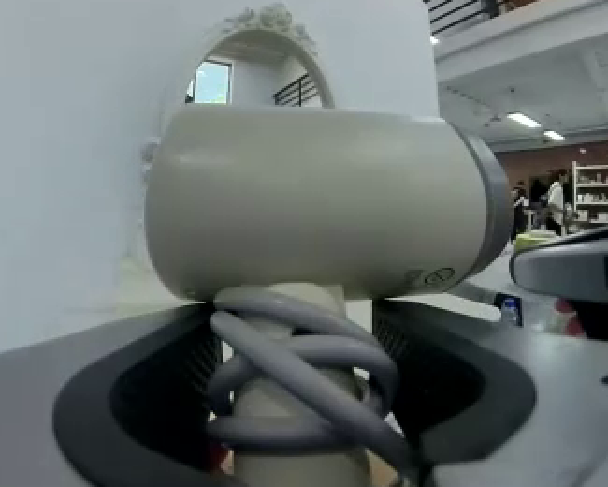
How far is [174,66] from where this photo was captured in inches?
21.78

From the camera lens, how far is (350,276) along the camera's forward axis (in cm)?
10.1

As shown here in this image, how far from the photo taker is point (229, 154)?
0.088 m

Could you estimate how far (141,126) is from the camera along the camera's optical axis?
21.81 inches

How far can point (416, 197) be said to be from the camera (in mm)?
94

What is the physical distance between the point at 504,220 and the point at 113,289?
0.729m

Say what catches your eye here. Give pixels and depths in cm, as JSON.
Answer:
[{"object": "barrel", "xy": [328, 199], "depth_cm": 9.0}]

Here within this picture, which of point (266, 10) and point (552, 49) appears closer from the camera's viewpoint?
point (266, 10)

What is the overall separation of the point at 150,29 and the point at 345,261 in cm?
75.9

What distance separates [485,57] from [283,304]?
3.241 metres

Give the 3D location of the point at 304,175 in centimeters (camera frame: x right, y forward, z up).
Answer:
(0.0, 9.0, 2.2)

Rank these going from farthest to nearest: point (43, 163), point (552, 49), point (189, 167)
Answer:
point (552, 49)
point (43, 163)
point (189, 167)

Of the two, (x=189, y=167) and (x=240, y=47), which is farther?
(x=240, y=47)

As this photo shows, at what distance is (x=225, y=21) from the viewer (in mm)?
562

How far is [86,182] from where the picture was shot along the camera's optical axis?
1.728ft

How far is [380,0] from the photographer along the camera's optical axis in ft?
2.782

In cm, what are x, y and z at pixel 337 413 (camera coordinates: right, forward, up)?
(0.9, 7.8, -4.8)

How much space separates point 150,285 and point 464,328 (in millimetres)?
660
